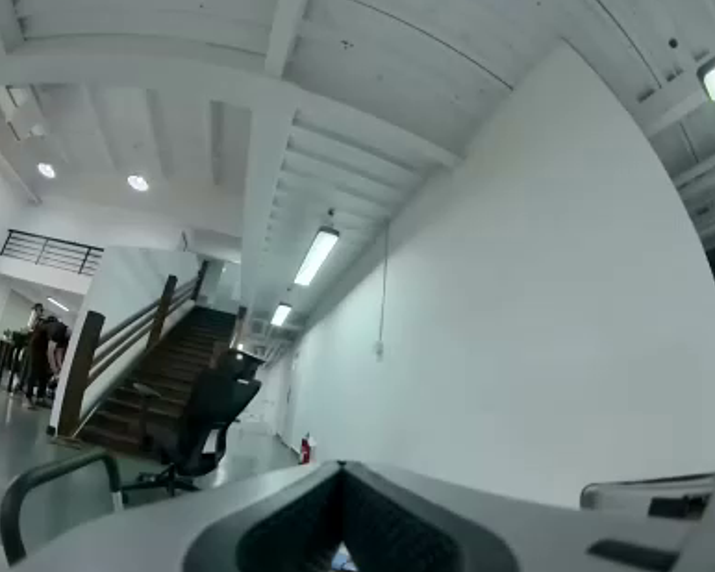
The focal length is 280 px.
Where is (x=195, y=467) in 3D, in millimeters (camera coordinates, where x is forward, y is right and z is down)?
(1231, -924, 1007)

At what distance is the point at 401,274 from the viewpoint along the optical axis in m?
2.114

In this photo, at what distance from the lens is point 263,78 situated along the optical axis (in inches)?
51.12

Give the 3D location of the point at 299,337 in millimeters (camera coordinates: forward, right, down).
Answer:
(4899, -1056, 929)

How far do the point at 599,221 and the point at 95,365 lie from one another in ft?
12.665

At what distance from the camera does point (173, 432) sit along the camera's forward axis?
123.2 centimetres

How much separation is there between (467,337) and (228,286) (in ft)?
17.403

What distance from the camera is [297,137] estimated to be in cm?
192.3

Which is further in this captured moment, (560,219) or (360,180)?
(360,180)

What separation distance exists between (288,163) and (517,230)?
68.55 inches

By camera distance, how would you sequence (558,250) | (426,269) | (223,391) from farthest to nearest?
(426,269)
(223,391)
(558,250)

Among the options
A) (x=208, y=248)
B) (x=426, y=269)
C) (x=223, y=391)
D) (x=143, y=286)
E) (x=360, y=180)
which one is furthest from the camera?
(x=208, y=248)

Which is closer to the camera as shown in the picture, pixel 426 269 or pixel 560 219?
pixel 560 219

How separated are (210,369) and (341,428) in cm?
150.5

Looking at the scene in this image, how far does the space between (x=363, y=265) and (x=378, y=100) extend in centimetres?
164.7

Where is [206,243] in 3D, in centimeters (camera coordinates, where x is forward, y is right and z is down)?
(602.0, -347.4, -106.0)

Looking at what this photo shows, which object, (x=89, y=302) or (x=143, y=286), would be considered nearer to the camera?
(x=89, y=302)

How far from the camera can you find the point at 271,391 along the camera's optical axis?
5202 mm

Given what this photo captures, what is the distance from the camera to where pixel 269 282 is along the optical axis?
396.5cm

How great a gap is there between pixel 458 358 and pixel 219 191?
18.152ft

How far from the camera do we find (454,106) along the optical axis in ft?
5.091

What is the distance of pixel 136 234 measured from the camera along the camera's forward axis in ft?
16.643

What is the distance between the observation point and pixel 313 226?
9.250 ft
